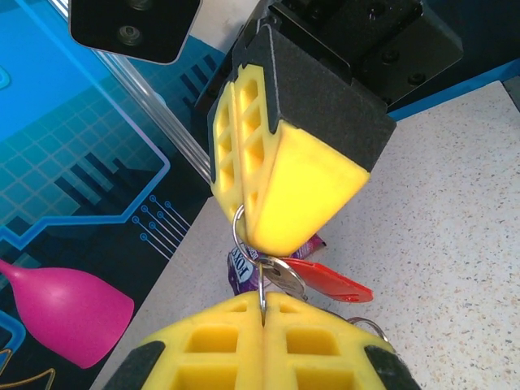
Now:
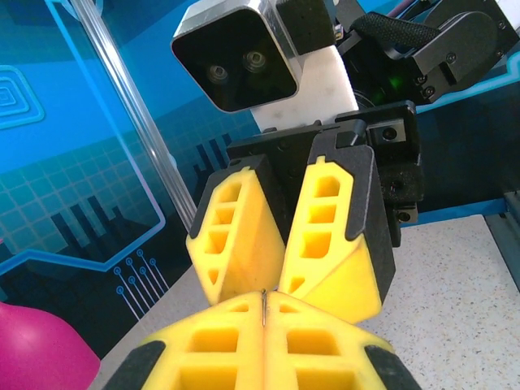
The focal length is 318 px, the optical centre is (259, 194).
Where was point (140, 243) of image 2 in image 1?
[151, 189]
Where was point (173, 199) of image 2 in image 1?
[171, 139]
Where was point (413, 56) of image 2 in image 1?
out of view
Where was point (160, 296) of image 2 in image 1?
[183, 234]
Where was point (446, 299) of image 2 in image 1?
[465, 177]
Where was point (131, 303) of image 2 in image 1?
[157, 246]
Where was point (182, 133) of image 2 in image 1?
[161, 66]
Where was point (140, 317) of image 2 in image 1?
[169, 257]
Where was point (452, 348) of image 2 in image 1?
[474, 224]
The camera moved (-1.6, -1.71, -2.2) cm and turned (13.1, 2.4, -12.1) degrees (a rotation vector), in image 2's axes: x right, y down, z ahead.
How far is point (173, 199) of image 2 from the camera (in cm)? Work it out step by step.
In image 1: (171, 139)
Lens distortion: small
With the camera's turn undone = (171, 139) rotated by (-13.1, -2.4, 12.1) degrees = (164, 193)
Parallax in x = 164 - 173 = -9 px, too small to triangulate
Depth by eye ≈ 88.5 cm
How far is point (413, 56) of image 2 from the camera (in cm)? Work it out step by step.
In image 1: out of view, so can't triangulate
Depth by eye ≈ 18.5 cm
